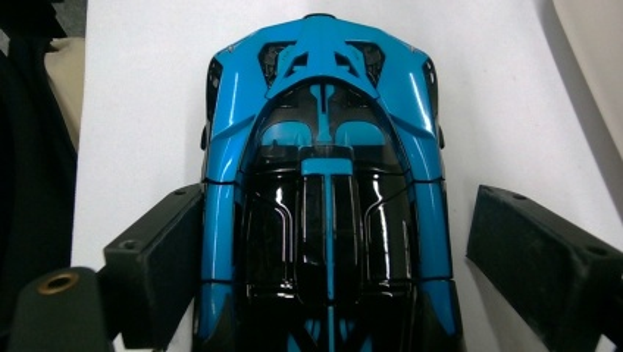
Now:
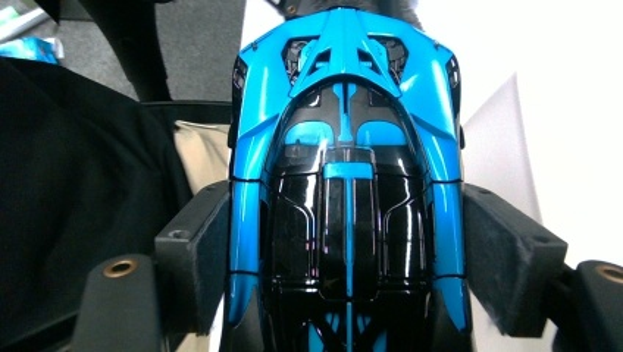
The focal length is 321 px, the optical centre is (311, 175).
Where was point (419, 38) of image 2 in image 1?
moved
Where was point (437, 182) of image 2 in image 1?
moved
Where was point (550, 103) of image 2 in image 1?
out of view
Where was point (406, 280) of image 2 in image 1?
moved
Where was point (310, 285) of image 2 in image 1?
moved
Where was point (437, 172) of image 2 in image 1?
moved
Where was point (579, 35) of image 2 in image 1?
out of view
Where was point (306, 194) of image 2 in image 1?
moved
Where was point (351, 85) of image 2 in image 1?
moved
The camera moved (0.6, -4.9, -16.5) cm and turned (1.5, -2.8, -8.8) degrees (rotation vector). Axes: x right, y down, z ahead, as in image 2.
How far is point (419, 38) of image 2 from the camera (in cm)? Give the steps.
Same point in image 1: it moved, so can't triangulate
Depth by eye ≈ 8.5 cm
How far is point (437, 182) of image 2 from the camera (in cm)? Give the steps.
Same point in image 1: it moved, so can't triangulate
Depth by eye ≈ 7.5 cm
